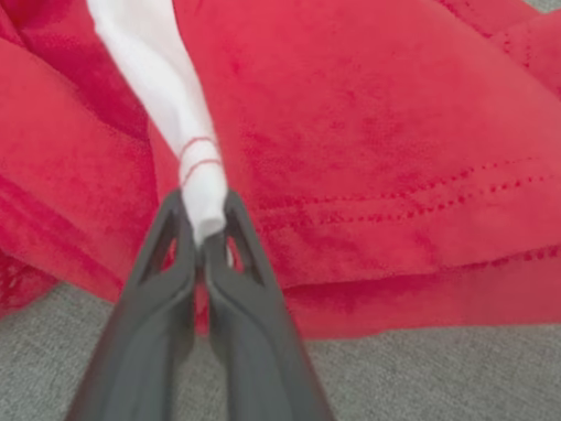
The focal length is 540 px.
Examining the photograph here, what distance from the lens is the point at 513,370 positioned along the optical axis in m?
0.147

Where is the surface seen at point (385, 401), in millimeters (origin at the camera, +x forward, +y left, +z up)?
(143, -25, -47)

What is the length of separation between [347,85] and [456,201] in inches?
1.33

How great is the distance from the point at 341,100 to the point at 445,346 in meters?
0.070

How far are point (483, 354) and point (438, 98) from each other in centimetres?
6.9

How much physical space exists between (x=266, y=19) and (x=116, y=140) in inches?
1.84

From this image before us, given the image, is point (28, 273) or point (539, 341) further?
point (539, 341)

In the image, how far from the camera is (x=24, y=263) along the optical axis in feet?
0.389

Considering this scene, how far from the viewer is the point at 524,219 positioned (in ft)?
0.365

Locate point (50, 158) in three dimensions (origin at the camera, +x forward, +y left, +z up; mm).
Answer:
(105, 47, 10)

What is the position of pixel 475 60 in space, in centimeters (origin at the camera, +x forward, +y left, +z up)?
(12.3, -4.4, 3.4)

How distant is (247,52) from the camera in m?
0.125

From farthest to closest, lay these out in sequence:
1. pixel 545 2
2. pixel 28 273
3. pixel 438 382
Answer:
pixel 545 2, pixel 438 382, pixel 28 273

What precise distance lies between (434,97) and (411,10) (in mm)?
23

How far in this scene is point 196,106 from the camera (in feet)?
0.358

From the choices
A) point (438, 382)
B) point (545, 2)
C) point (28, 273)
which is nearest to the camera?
point (28, 273)

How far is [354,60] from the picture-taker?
0.404ft

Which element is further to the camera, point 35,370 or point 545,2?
point 545,2

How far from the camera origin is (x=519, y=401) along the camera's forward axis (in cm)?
14.6

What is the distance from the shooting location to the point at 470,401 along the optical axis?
14.5 centimetres

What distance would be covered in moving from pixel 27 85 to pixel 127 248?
1.64 inches

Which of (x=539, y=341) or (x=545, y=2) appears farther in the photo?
(x=545, y=2)

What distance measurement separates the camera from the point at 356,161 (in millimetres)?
120
